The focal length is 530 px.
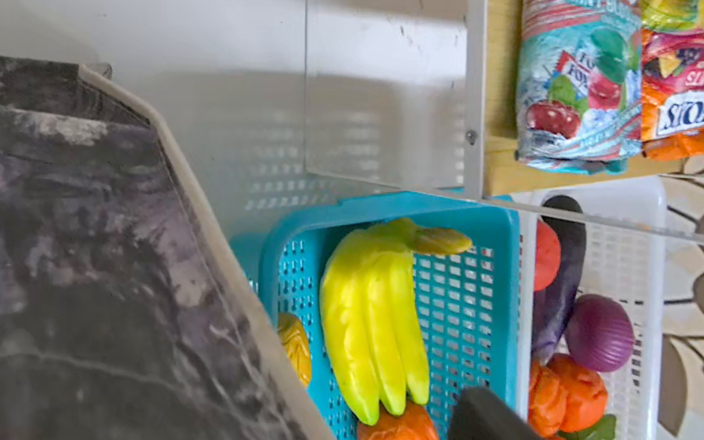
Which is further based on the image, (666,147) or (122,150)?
(666,147)

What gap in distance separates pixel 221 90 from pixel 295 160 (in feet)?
0.302

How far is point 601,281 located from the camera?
71.4cm

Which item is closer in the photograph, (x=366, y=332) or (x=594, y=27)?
(x=594, y=27)

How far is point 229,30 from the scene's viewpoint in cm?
38.9

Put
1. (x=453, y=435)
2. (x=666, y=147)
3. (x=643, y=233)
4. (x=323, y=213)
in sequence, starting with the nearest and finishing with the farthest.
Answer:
(x=453, y=435) < (x=323, y=213) < (x=666, y=147) < (x=643, y=233)

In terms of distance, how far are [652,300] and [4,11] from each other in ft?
2.314

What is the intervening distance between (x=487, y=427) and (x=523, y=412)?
46.2 centimetres

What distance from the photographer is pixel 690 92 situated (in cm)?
47.5

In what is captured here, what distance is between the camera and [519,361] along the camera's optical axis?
0.524 m

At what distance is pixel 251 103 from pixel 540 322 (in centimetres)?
41.4

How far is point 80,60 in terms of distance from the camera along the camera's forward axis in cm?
31.2

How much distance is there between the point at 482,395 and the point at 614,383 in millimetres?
685

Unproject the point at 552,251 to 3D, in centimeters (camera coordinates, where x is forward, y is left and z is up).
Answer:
(61.0, -19.0, -2.2)

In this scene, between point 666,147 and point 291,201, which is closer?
point 291,201

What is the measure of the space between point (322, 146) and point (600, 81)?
0.680ft

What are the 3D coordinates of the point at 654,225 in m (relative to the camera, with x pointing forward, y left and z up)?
(0.688, -0.316, 0.005)

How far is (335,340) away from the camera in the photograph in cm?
47.8

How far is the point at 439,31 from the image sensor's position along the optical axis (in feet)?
1.834

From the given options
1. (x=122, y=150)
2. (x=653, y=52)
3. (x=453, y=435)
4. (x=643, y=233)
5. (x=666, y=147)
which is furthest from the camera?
(x=643, y=233)

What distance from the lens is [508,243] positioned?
1.621ft

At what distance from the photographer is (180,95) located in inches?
14.52

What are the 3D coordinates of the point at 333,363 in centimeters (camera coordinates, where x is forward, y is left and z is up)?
(48.4, 2.1, -11.1)
